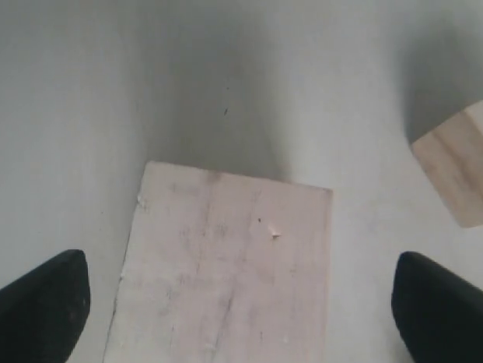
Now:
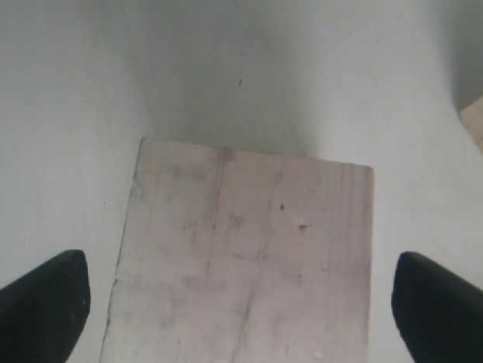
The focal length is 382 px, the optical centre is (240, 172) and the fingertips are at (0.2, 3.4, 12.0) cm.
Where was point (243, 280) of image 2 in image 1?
[226, 279]
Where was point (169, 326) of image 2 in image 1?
[165, 316]
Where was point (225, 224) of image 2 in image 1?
[213, 233]
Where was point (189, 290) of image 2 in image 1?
[182, 286]
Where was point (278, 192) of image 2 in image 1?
[257, 208]
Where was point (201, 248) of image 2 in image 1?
[193, 252]
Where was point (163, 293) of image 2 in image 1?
[161, 288]
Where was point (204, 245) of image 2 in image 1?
[195, 250]
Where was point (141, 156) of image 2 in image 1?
[146, 174]
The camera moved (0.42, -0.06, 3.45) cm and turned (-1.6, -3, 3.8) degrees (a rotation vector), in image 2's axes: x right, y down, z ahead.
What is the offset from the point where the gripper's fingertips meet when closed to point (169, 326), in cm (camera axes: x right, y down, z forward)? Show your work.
Match in image 1: (165, 316)
Lens distortion: small
Corrected for the turn = (165, 316) rotated by (1.6, 3, -3.8) degrees = (195, 307)
Shift in x = 195 - 169 = 26 px
Pixels from centre = 195 - 240 = -45 px
Depth = (focal length * move right - pixels from centre * move ahead) / shift = (382 * 0.42 - (-45) * 3.45) / 26 = (160.44 - (-155.25)) / 26 = 315.69 / 26 = 12.1 cm
Right of the camera = (x - centre x) * depth / focal length = (169 - 240) * 12.1 / 382 = -2.2 cm
Down from the camera = (y - centre y) * depth / focal length = (326 - 172) * 12.1 / 382 = 4.9 cm
From the fingertips = (right, down, depth) - fingertips = (-2.2, 4.9, 12.1) - (0.2, 3.4, 12.0) = (-2.4, 1.5, 0.1) cm
Between the fingers? maybe
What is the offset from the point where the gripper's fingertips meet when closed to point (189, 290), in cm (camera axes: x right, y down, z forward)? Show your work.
Match in image 1: (182, 286)
Lens distortion: small
Corrected for the turn = (182, 286) rotated by (1.6, 3, -3.8) degrees = (210, 277)
Shift in x = 210 - 189 = 21 px
Pixels from centre = 210 - 240 = -30 px
Depth = (focal length * move right - pixels from centre * move ahead) / shift = (382 * 0.42 - (-30) * 3.45) / 21 = (160.44 - (-103.5)) / 21 = 263.94 / 21 = 12.6 cm
Right of the camera = (x - centre x) * depth / focal length = (189 - 240) * 12.6 / 382 = -1.7 cm
Down from the camera = (y - centre y) * depth / focal length = (290 - 172) * 12.6 / 382 = 3.9 cm
From the fingertips = (right, down, depth) - fingertips = (-1.7, 3.9, 12.6) - (0.2, 3.4, 12.0) = (-1.9, 0.5, 0.6) cm
Between the fingers? yes
